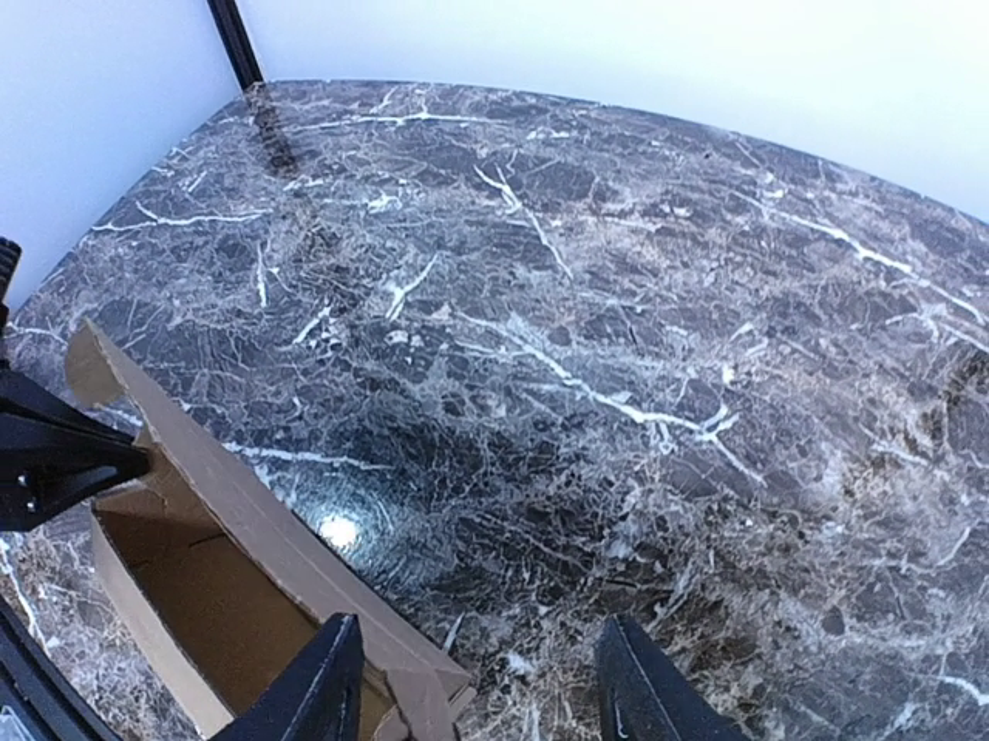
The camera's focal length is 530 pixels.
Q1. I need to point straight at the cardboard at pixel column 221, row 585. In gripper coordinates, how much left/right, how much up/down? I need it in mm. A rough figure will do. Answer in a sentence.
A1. Move 142mm to the left and 127mm down.

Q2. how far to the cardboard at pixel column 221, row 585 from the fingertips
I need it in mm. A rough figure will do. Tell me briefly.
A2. 222mm, roughly.

